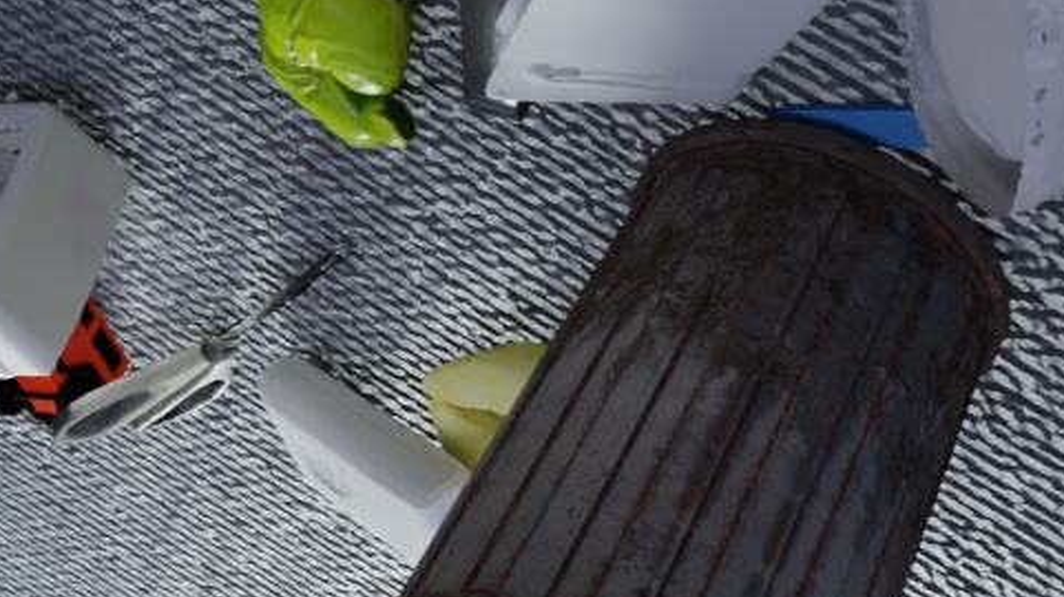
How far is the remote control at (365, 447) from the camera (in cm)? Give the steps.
Opposite edges: (260, 378), (447, 516)
Real size across the line of sight ≈ 8.9 cm
Size in pixels = √((447 - 260)² + (516 - 378)²) = 232 px
Focal length ≈ 2030 px
Depth = focal length · real size / size in pixels = 2030 · 8.9 / 232 = 77.9 cm
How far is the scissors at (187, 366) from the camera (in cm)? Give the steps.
Opposite edges: (52, 431), (352, 255)
Real size across the line of sight ≈ 13.6 cm
Size in pixels = √((352 - 52)² + (431 - 255)²) = 348 px
Depth = focal length · real size / size in pixels = 2030 · 13.6 / 348 = 79.3 cm
